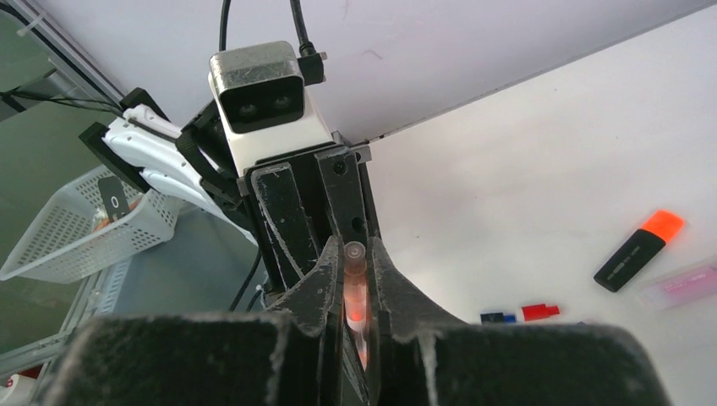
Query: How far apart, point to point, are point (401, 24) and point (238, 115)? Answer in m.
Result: 0.480
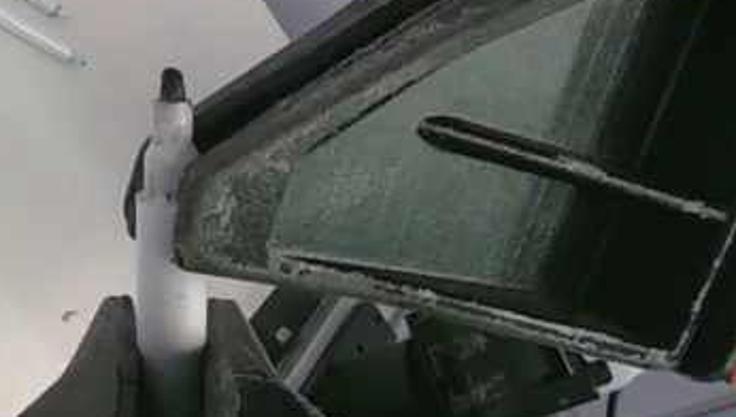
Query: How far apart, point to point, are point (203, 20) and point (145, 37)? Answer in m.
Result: 0.081
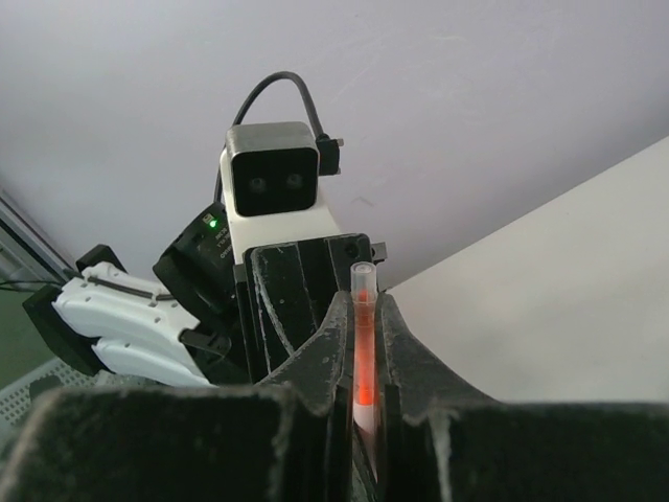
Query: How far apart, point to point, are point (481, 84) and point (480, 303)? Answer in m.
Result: 0.317
